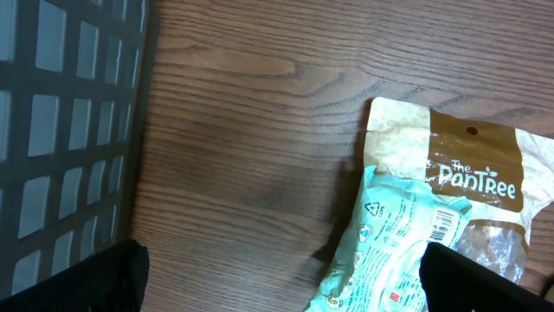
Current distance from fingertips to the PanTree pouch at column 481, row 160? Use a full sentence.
The gap from the gripper tips to the PanTree pouch at column 481, row 160 is around 0.178 metres.

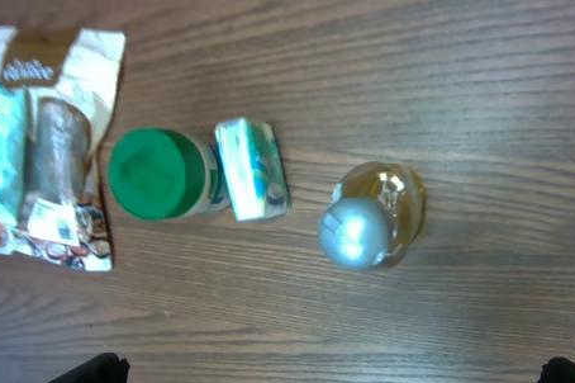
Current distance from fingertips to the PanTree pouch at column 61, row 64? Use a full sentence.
The gap from the gripper tips to the PanTree pouch at column 61, row 64 is around 0.410 metres.

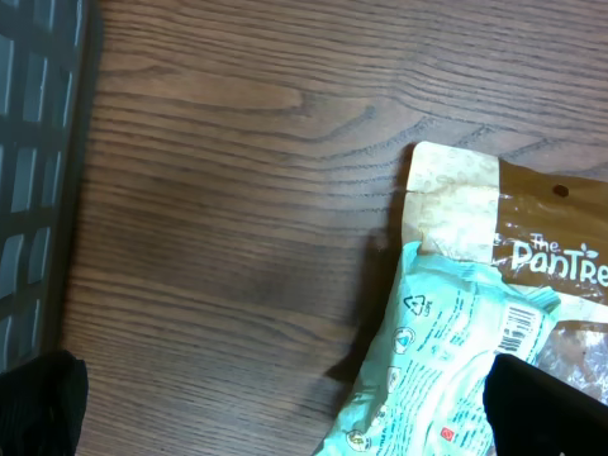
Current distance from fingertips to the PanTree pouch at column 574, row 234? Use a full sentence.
The gap from the gripper tips to the PanTree pouch at column 574, row 234 is around 0.178 metres.

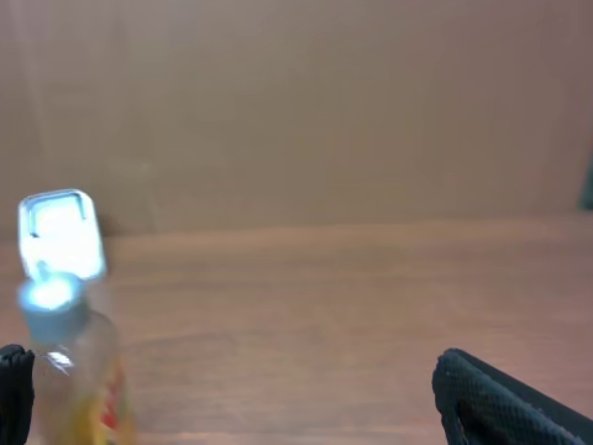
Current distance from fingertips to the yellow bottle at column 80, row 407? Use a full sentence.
The gap from the gripper tips to the yellow bottle at column 80, row 407 is around 0.150 metres.

